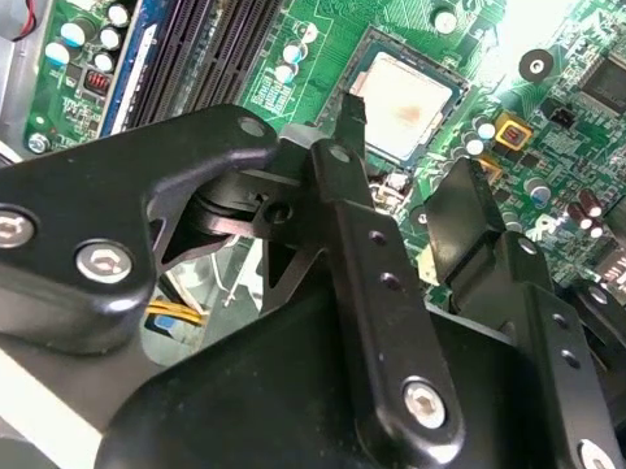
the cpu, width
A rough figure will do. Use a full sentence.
Width-wise, the cpu comes in at 3 cm.
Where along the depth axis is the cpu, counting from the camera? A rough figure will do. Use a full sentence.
Measured from the camera, the cpu is 19 cm away.
